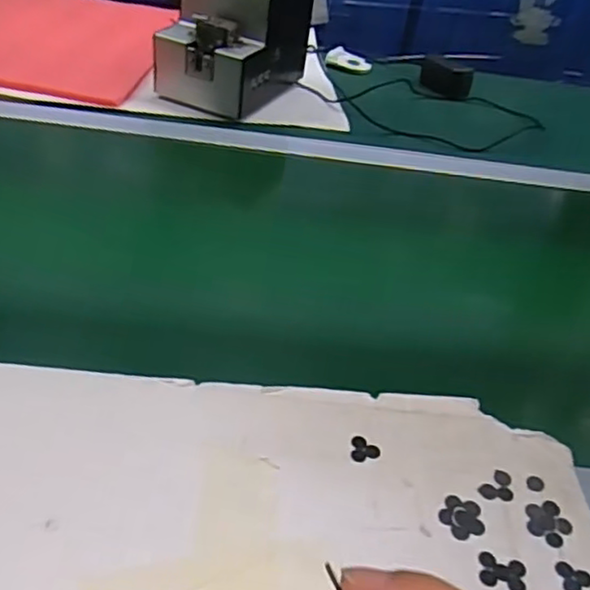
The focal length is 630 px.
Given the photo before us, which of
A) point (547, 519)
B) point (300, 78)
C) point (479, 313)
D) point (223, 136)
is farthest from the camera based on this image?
point (479, 313)

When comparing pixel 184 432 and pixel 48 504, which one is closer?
pixel 48 504

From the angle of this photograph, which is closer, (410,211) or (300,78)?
(300,78)

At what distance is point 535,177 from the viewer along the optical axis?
0.787 m

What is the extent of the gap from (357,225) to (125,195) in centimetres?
45.0

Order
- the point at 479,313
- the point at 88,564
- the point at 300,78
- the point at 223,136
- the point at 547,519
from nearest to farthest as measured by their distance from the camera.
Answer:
the point at 88,564 → the point at 547,519 → the point at 223,136 → the point at 300,78 → the point at 479,313

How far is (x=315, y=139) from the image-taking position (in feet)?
2.613

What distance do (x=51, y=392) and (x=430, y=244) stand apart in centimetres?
91.5

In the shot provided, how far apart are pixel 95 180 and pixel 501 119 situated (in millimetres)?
733

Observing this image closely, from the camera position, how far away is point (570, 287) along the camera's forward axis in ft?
3.531

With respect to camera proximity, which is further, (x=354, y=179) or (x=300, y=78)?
(x=354, y=179)

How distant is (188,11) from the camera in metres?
0.756

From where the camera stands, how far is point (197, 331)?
123.0 cm

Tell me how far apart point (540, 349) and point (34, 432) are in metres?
0.917

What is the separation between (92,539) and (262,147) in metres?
0.571

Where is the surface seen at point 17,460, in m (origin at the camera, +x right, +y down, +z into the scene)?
(-0.159, 0.095, 0.359)

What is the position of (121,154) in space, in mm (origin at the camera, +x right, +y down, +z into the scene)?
(-332, -268, 1196)

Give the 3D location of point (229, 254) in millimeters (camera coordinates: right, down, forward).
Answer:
(-127, -78, 1229)

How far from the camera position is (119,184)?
3.962 ft

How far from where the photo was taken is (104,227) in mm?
1216

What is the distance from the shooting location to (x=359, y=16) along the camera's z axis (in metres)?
1.094

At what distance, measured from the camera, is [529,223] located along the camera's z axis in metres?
1.118

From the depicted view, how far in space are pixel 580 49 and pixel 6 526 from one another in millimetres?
1186
